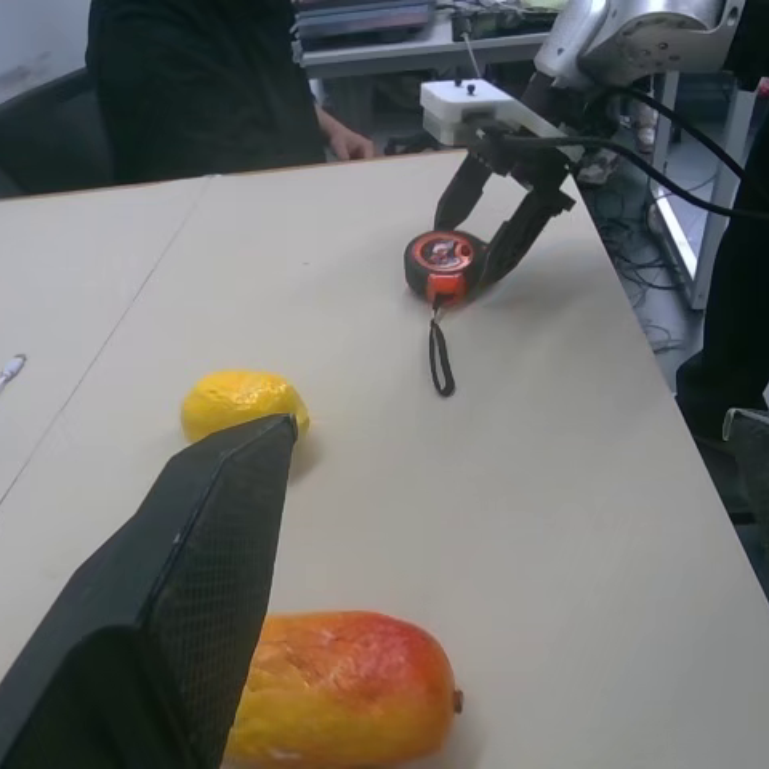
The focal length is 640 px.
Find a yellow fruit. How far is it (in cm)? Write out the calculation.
Location: (228, 399)
Opposite edges: (182, 407), (302, 400)
Size in pixels = √((302 − 182)² + (407 − 400)²) = 120 px
Real size ≈ 6.9 cm
Distance from the camera = focal length × real size / size in pixels = 640 × 6.9 / 120 = 36.8 cm
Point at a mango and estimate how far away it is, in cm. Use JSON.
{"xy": [350, 689], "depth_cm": 21.5}
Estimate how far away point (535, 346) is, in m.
0.42
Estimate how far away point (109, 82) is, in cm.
83.6
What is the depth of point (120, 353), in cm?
48.0
